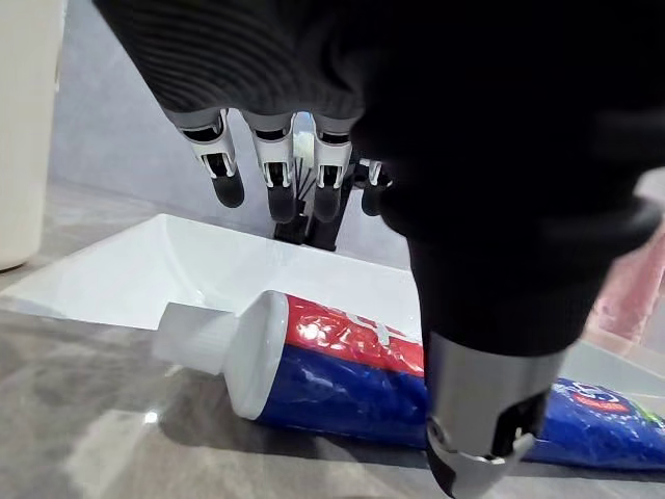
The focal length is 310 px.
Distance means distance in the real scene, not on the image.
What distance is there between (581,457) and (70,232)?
1.300 ft

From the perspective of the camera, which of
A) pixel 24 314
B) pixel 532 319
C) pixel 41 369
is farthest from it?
pixel 24 314

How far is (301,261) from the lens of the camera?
1.325ft

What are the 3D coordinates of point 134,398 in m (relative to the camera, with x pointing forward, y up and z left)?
(0.098, -0.043, 0.064)

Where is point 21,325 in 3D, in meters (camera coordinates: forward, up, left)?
(0.114, -0.024, 0.117)

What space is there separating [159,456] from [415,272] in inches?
3.20

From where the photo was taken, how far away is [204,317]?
0.102 meters

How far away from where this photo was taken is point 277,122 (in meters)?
0.115

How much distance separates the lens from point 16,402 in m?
0.085

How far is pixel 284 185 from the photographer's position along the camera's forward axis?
0.587ft

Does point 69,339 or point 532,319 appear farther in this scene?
point 69,339

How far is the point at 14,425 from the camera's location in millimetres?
78

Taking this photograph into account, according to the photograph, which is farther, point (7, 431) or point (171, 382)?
point (171, 382)

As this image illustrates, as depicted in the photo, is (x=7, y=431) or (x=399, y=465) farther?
(x=399, y=465)

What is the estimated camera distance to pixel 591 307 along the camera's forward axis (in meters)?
0.054

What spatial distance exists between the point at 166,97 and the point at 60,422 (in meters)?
0.090

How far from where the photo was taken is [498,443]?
6.5 centimetres

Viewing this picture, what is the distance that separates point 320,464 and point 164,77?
0.351ft

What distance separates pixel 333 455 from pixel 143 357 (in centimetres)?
7.9

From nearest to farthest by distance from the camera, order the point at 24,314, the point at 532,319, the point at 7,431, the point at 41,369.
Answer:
the point at 532,319 < the point at 7,431 < the point at 41,369 < the point at 24,314

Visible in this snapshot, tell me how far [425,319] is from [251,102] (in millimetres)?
61

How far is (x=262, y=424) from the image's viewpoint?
0.097 metres

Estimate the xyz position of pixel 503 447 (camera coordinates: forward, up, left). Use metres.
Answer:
(0.066, -0.039, -0.035)
